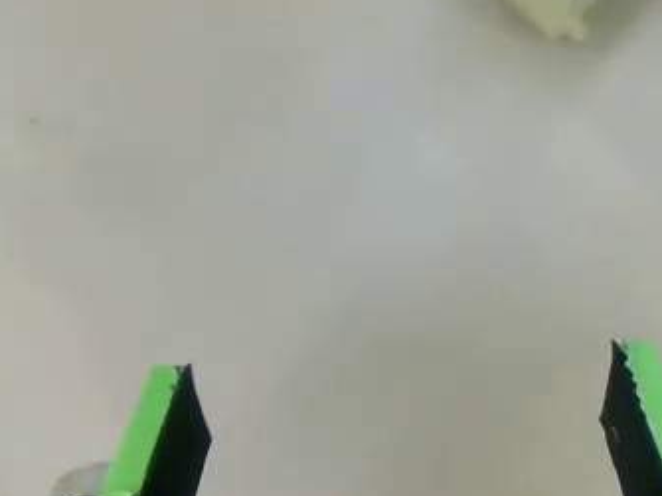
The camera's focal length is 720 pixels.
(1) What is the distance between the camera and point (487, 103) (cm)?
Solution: 38.6
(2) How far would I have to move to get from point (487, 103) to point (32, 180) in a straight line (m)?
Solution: 0.285
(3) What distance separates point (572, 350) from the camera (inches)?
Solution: 15.2
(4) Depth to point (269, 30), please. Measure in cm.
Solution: 40.4
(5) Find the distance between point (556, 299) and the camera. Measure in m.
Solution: 0.386
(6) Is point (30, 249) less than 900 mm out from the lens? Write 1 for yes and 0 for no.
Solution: 1
